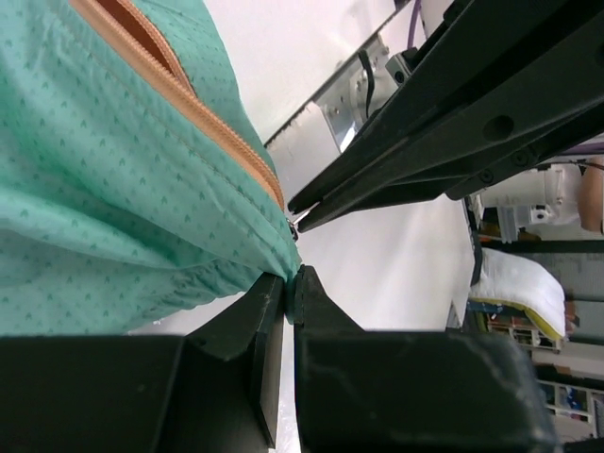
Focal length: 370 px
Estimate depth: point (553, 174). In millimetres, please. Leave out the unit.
864
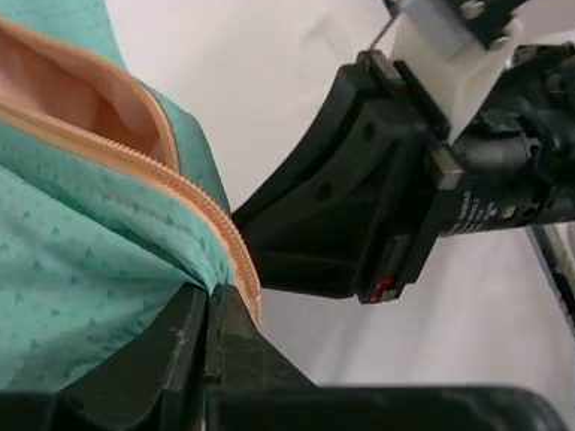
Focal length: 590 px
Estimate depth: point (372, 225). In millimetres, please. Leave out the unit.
268
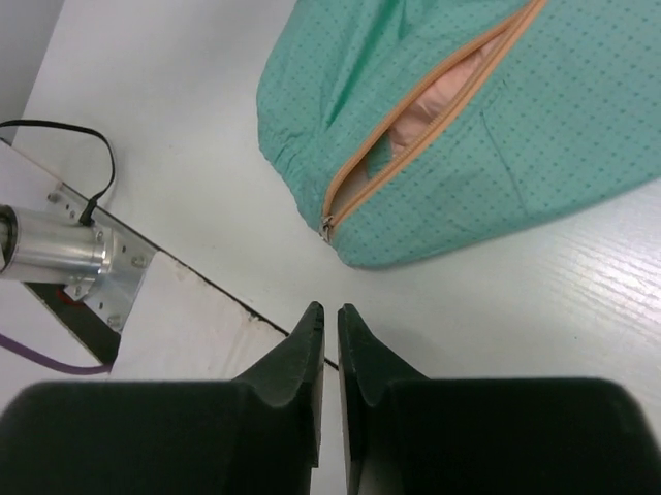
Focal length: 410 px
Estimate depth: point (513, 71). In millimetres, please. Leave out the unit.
217
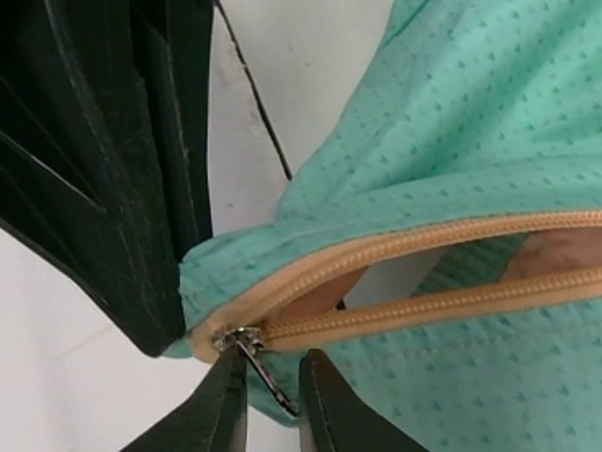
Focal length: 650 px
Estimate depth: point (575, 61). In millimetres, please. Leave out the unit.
216
